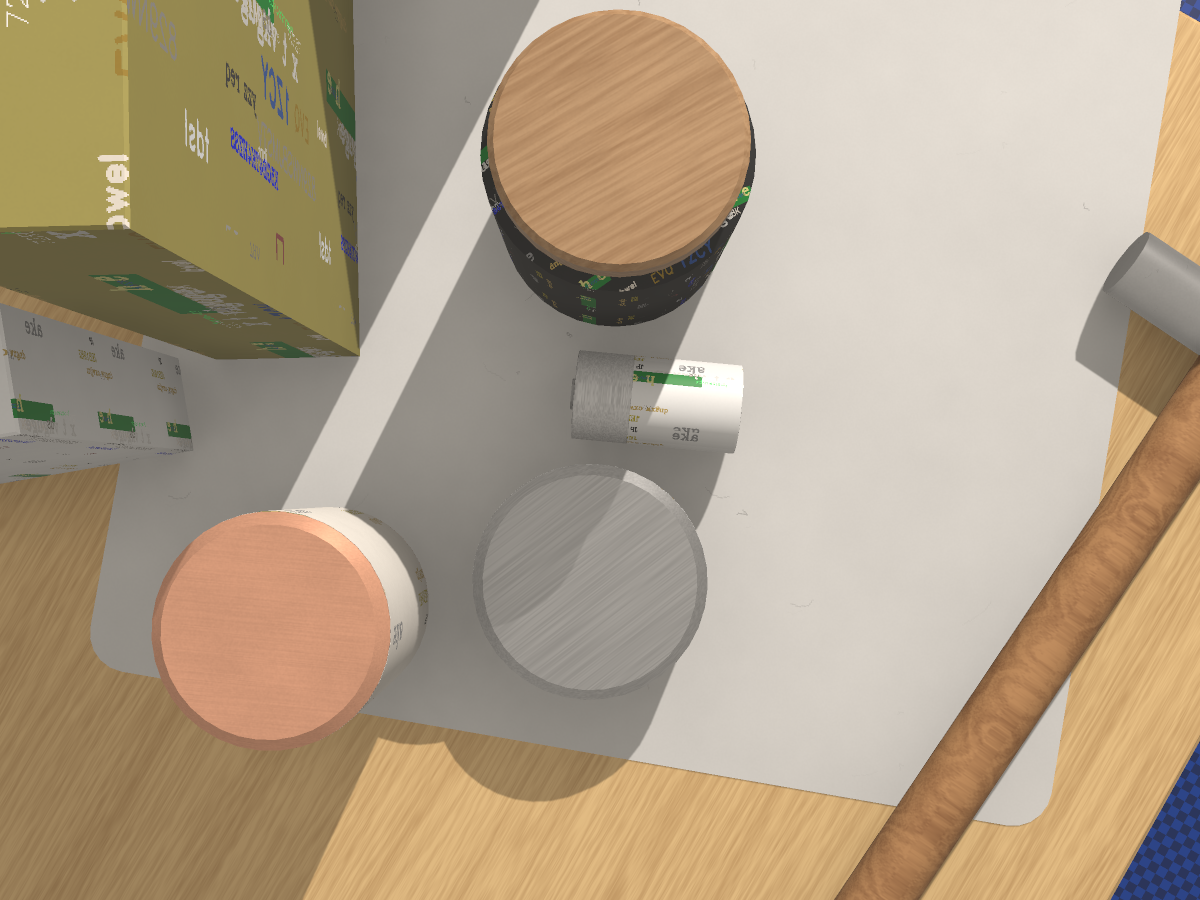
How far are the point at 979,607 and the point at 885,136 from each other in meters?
0.184

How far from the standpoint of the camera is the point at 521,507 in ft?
1.719

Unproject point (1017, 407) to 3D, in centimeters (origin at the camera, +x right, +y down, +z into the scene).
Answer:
(16.0, -1.6, 56.0)

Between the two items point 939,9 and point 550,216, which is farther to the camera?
point 939,9

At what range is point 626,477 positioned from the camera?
20.70 inches

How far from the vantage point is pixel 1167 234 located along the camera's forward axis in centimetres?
56.2

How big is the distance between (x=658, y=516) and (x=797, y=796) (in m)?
0.125

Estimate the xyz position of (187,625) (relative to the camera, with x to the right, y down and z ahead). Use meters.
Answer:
(-0.126, 0.054, 0.448)

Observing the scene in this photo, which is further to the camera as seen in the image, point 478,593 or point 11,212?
point 478,593

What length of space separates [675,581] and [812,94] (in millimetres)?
196

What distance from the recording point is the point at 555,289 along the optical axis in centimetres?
49.0

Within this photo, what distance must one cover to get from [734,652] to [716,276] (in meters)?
0.144

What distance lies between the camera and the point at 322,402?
0.560 m

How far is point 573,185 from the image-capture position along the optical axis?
1.434 feet

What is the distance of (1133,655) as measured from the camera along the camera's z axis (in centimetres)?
55.8

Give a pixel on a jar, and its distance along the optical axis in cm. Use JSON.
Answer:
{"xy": [617, 165], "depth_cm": 43.7}

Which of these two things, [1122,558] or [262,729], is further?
[1122,558]

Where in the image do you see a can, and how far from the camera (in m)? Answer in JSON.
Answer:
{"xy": [287, 623], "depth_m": 0.448}

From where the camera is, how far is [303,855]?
556 mm
